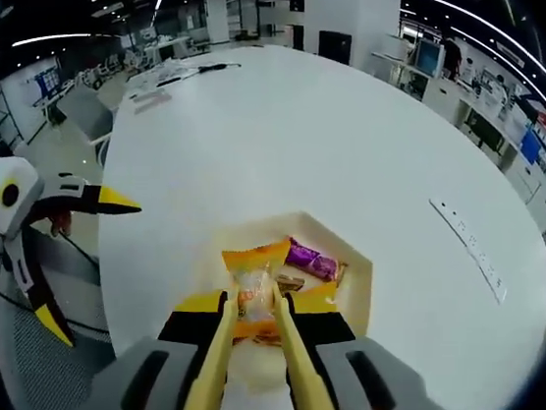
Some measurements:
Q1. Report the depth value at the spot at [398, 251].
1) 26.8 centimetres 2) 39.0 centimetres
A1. 1

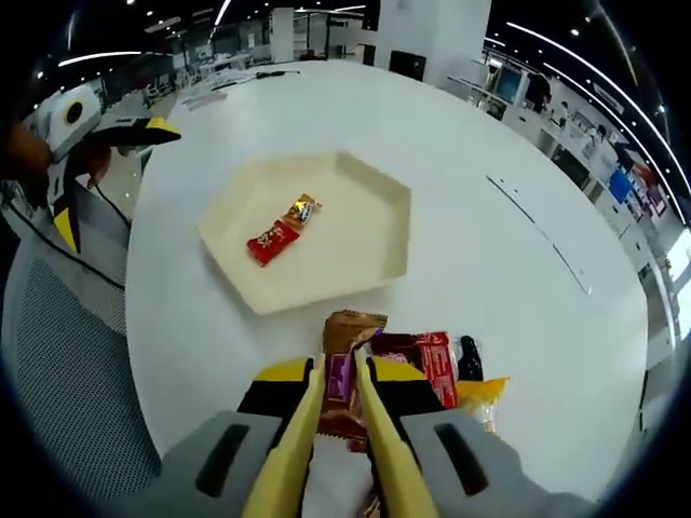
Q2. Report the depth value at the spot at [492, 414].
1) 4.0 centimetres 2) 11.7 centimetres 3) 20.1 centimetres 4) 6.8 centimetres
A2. 2

